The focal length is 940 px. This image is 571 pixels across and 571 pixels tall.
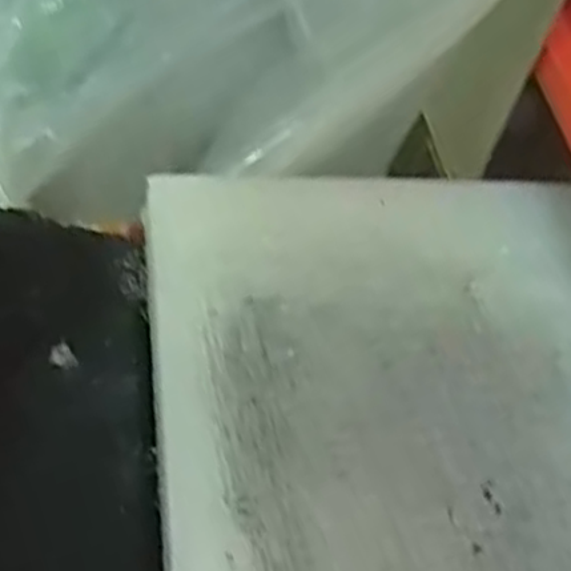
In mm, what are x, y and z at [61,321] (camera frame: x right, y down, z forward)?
(-122, 20, 506)

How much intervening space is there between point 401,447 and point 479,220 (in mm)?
166

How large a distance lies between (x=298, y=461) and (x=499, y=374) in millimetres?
122

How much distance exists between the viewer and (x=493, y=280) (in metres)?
0.532

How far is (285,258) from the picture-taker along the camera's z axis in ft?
1.671

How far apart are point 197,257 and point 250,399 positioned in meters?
0.100

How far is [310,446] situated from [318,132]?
0.668 feet

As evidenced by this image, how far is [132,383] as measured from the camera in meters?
0.499

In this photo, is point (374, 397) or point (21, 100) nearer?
point (374, 397)

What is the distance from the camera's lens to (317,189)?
1.818ft

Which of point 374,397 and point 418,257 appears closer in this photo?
point 374,397

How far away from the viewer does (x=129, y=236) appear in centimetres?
55.7

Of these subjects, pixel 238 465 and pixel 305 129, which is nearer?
pixel 238 465

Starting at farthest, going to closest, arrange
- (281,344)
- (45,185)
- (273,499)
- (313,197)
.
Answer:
(45,185)
(313,197)
(281,344)
(273,499)

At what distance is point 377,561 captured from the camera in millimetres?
421

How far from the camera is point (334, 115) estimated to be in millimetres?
563

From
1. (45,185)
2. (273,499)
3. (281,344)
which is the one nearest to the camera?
(273,499)

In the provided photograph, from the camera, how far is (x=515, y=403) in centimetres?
49.2

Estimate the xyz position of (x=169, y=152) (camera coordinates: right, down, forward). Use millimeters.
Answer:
(-86, -99, 696)

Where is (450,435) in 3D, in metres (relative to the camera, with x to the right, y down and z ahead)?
(0.081, 0.074, 0.467)

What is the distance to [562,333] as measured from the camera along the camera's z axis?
524mm

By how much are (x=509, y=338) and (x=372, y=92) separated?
0.544 ft
